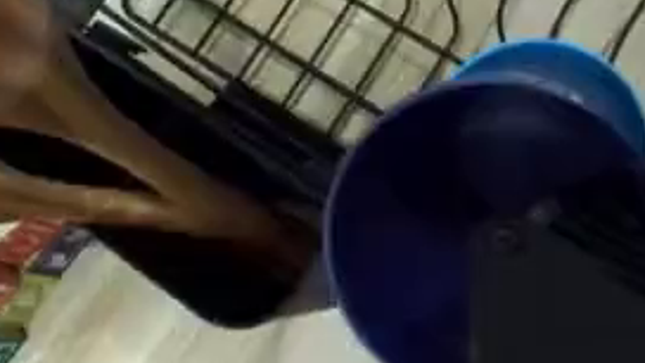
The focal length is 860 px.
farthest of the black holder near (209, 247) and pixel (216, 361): pixel (216, 361)
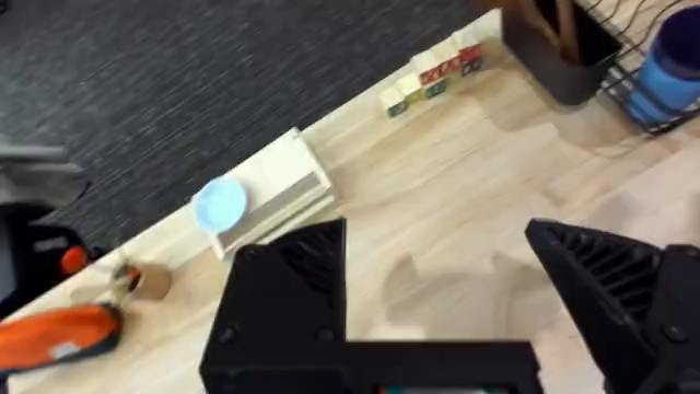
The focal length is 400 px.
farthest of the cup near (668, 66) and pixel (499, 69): pixel (499, 69)
